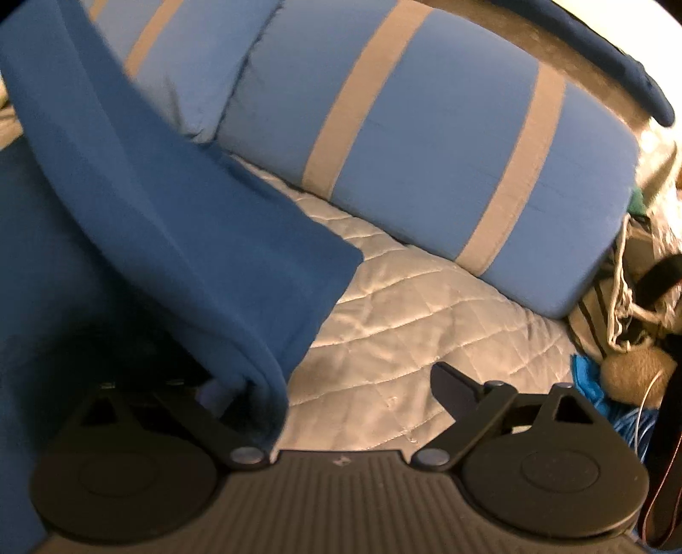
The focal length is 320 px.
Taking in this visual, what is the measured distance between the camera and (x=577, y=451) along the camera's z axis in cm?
4.7

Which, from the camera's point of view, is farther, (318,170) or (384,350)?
(318,170)

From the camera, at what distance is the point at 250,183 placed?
310 millimetres

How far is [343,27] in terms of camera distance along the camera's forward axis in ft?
0.96

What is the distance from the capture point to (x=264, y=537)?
35 mm

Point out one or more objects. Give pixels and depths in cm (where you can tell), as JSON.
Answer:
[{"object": "quilted bed", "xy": [409, 307], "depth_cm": 28.6}, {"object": "blue garment", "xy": [179, 239]}]

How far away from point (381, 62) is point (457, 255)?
0.25m

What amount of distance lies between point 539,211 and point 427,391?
0.845 feet

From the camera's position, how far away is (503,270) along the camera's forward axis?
1.169ft

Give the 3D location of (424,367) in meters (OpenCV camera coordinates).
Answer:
(0.068, 0.064, 0.244)

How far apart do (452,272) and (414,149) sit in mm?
145

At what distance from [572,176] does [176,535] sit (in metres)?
0.44

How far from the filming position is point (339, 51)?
0.30 metres

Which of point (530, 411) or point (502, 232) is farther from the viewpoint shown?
point (502, 232)

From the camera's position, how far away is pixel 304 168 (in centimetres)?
36.9

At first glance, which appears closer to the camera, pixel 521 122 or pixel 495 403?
pixel 495 403

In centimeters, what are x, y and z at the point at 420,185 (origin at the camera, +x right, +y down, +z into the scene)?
(9.2, -11.8, 34.0)

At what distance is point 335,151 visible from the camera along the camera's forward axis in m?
0.35
